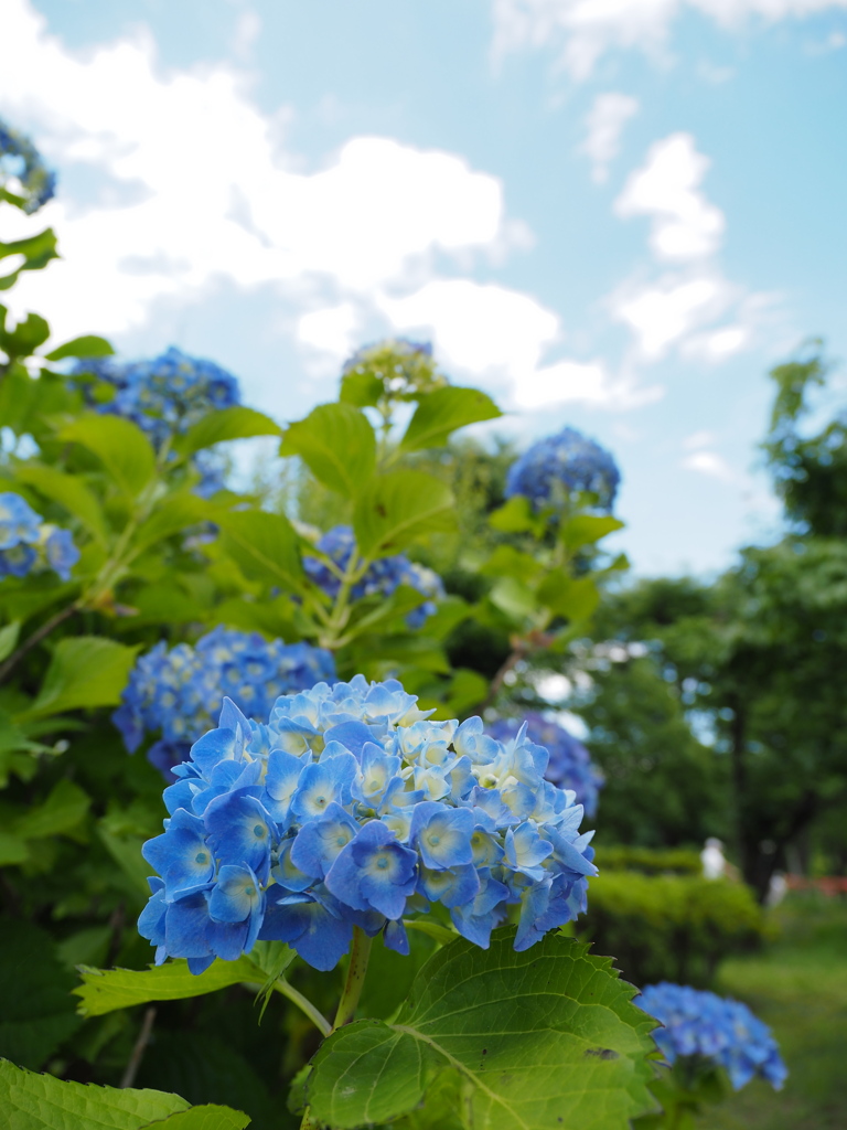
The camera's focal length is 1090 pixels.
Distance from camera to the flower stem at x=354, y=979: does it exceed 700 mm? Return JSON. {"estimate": false}
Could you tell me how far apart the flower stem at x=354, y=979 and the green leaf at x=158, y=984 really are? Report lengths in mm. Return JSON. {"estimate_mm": 67}
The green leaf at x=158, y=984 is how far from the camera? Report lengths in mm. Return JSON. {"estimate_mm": 375}
